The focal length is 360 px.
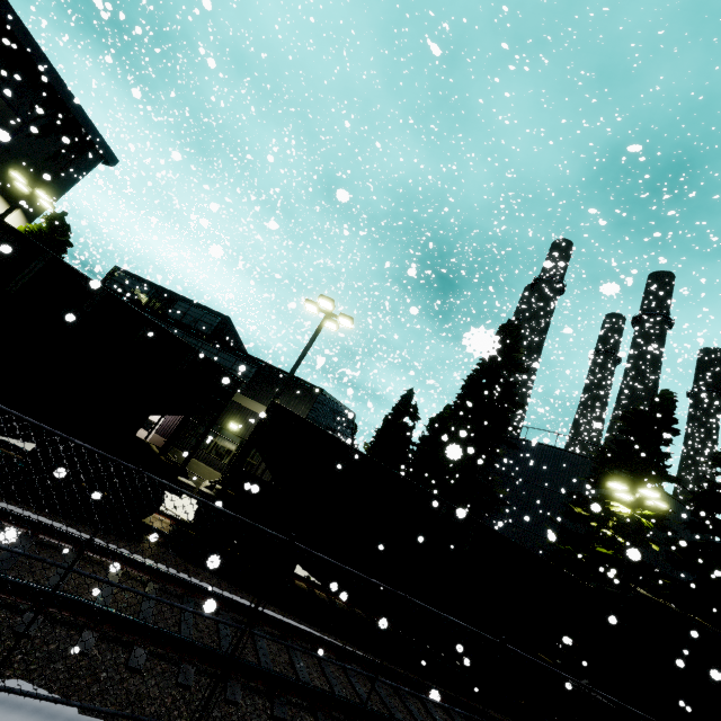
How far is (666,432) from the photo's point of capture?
18.9 meters

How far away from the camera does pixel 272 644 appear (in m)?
6.83

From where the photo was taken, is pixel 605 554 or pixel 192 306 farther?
pixel 192 306

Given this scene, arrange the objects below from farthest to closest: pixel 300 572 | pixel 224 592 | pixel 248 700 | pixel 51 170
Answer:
1. pixel 51 170
2. pixel 300 572
3. pixel 224 592
4. pixel 248 700

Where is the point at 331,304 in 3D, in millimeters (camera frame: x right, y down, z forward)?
(-1231, -2389, 15445)

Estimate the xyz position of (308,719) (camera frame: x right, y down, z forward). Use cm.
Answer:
(-75, 514, 517)

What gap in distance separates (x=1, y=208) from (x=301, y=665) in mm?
28898

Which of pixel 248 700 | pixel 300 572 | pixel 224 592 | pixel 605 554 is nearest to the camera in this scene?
pixel 248 700

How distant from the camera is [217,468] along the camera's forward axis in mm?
18281

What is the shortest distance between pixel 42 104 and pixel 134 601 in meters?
28.5

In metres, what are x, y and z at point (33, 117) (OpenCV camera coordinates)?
(-19.04, -14.12, 20.97)

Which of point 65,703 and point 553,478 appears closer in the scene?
point 65,703

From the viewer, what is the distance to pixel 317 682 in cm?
639

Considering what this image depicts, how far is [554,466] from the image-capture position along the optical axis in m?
25.3

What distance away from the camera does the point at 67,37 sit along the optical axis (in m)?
15.4

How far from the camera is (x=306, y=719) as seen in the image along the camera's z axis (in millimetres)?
5156

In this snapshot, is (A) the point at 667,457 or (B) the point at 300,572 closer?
(B) the point at 300,572

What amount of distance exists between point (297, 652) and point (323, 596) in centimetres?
587

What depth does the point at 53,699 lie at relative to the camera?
338cm

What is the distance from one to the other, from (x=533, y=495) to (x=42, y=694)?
26.9 m

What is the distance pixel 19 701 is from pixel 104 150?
30.4 m

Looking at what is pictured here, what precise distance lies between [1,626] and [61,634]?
1.95 feet

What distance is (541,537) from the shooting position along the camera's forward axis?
23359 millimetres
